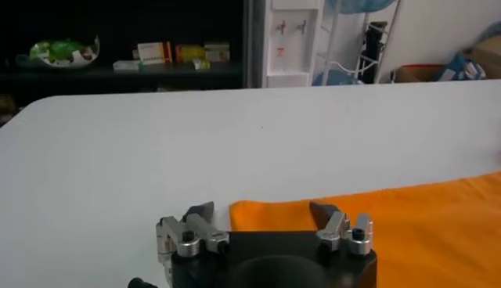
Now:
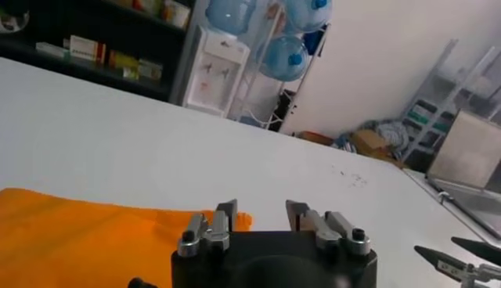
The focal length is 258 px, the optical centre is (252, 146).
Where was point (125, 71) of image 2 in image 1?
[196, 63]
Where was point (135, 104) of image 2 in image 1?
[260, 103]
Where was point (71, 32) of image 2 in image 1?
[138, 40]
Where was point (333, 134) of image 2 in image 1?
[443, 58]
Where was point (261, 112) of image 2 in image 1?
[347, 59]
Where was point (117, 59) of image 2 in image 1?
[183, 52]
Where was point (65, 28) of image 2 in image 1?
[132, 37]
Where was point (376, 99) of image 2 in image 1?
out of view
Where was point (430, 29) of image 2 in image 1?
out of view
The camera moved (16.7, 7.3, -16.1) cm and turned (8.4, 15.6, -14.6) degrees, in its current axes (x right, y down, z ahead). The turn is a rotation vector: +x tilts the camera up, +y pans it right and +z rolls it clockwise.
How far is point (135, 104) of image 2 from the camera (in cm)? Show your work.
In image 1: (260, 103)
Lens distortion: small
Without the rotation = (260, 103) rotated by (-8.4, -15.6, 14.6) degrees = (196, 135)
Shift in x = 196 - 135 = 61 px
Pixels from centre = 196 - 252 = -56 px
Depth = (focal length · move right - pixels from centre · move ahead) / shift = (258 · 16.7 - (-56) · (-16.1)) / 61 = (4308.6 - 901.6) / 61 = 3407 / 61 = 55.9 cm
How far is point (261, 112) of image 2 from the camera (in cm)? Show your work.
In image 1: (347, 59)
Lens distortion: small
Without the rotation = (347, 59) rotated by (-8.4, -15.6, 14.6) degrees = (284, 119)
Shift in x = 284 - 261 = 23 px
Pixels from centre = 284 - 252 = 32 px
Depth = (focal length · move right - pixels from centre · move ahead) / shift = (258 · 16.7 - 32 · (-16.1)) / 23 = (4308.6 - (-515.2)) / 23 = 4823.8 / 23 = 209.7 cm
